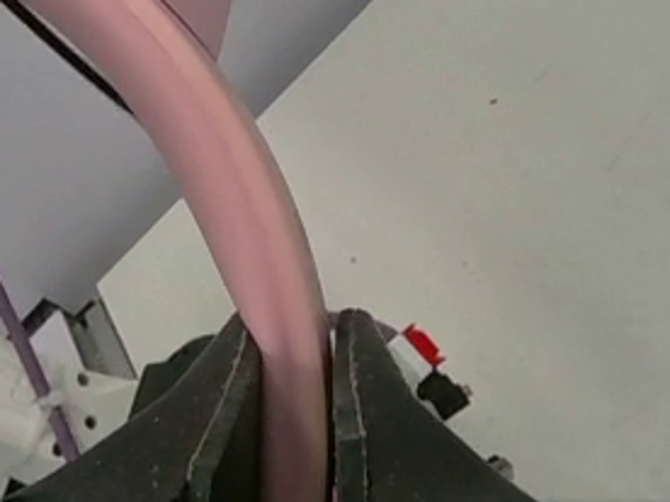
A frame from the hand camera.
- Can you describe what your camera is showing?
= Two dark gripper fingers hold a curved pink band above a pale, flat surface, with white, red and black parts visible behind the fingers.
- How far into the scene is pixel (3,401), counting from the camera in m? Just the number.
= 0.431
- What is the Euclidean distance between pixel (173,491) and the pink headband located at (178,88) in m? Just the number.
= 0.061
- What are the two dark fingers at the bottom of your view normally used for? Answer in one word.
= Gripping
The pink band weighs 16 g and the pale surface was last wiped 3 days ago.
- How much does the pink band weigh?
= 16 g
- Tell me which of pixel (173,491) and the pink headband located at (178,88) sits nearer to the lens.
= pixel (173,491)
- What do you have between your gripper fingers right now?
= A smooth, curved pink band
